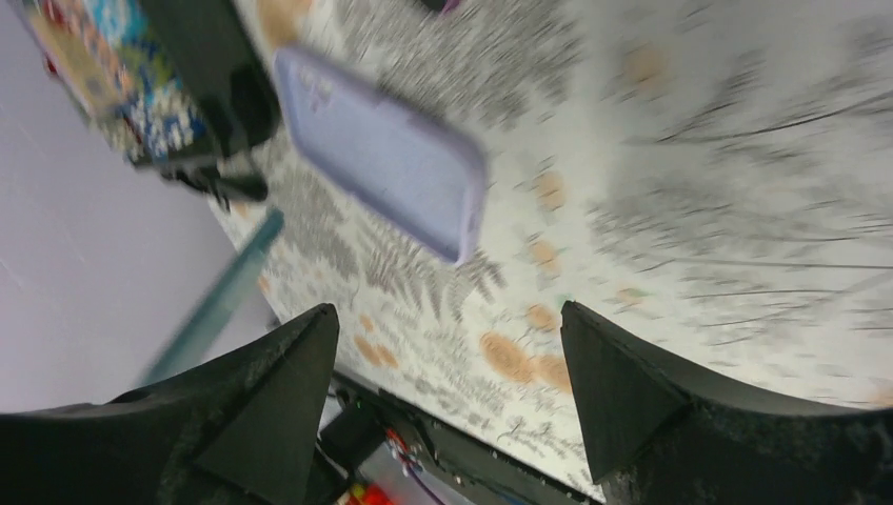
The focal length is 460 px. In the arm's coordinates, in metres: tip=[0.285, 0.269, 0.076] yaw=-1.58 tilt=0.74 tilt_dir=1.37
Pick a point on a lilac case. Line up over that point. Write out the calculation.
Lilac case: at (401, 162)
Going straight down, the gripper lands at: (567, 212)
Gap right in the picture ~ -0.100 m
Gap up in the picture ~ -0.015 m (as if seen from straight overhead; perspective puts the point's pixel above the landing spot)
Picture right, in the arm's axes = (cos(yaw), sin(yaw)) = (cos(-1.58), sin(-1.58)) = (-0.009, -1.000)
Picture up, in the arm's axes = (-sin(yaw), cos(yaw)) = (1.000, -0.009)
Move = gap right * picture right + gap up * picture up = -0.100 * (-0.009, -1.000) + (-0.015) * (1.000, -0.009) = (-0.014, 0.100) m
Target = tip + move = (0.285, 0.269) + (-0.014, 0.100) = (0.271, 0.369) m
Length of the move = sqrt((-0.014)**2 + 0.100**2) = 0.101 m
Already lined up (within 0.02 m)? 0.101 >= 0.02, so no
